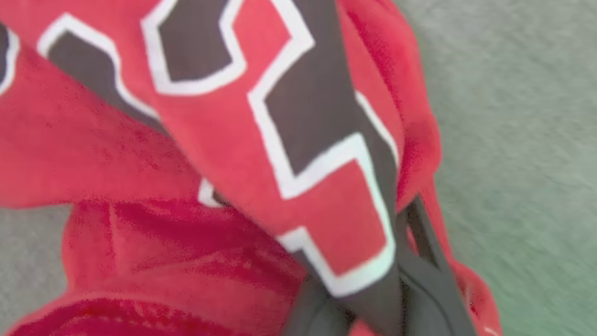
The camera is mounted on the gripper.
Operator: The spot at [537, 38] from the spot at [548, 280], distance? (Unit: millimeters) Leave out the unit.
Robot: 72
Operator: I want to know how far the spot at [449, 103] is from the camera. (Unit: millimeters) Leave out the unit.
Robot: 130
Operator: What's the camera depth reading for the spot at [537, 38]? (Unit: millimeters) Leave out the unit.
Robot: 131
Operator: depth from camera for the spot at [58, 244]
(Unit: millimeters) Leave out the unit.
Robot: 140
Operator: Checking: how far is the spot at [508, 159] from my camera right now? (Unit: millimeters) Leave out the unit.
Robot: 126
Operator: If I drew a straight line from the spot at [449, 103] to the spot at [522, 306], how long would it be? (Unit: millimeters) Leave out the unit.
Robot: 59
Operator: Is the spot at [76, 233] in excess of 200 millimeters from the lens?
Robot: No.
